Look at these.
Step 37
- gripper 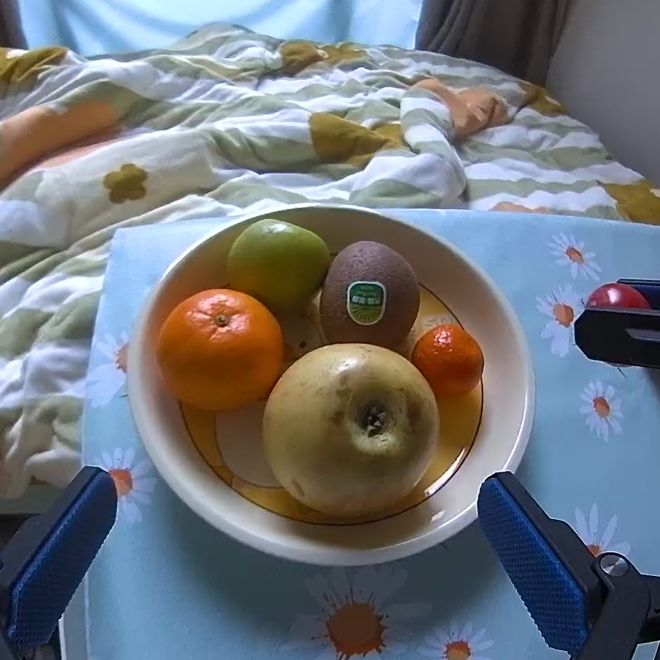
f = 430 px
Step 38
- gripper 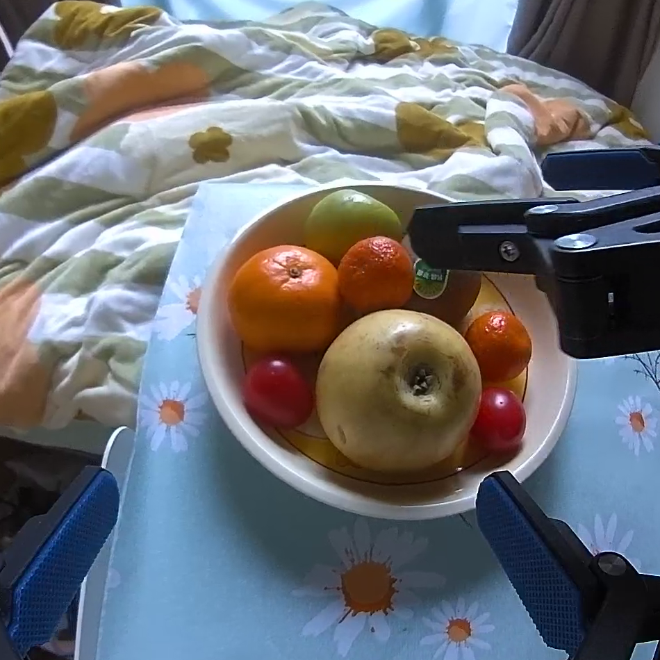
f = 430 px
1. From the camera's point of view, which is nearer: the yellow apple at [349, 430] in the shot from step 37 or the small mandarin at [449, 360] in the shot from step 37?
yellow apple
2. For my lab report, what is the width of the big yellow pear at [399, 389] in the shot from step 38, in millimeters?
68
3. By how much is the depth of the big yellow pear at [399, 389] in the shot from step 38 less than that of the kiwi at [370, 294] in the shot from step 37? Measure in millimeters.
42
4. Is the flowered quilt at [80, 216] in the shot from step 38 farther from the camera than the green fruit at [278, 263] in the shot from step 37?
yes
